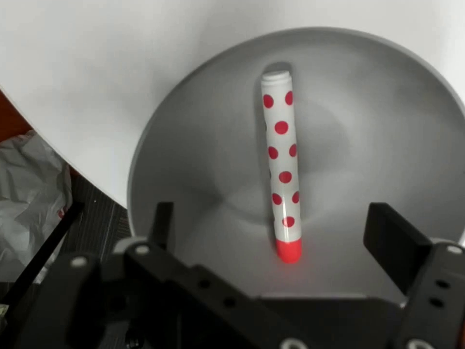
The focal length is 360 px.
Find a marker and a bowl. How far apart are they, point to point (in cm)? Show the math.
Marker: at (284, 170), depth ≈ 21.2 cm
Bowl: at (398, 121), depth ≈ 20.2 cm
Offset in the image plane ≈ 6.9 cm
Depth offset = 21.2 - 20.2 = 1.0 cm
Distance = √(offset in the image plane² + depth offset²) = √(6.9² + 1.0²) = 7.0 cm
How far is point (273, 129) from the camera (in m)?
0.202
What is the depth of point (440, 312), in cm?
8.1
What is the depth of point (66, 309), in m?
0.088
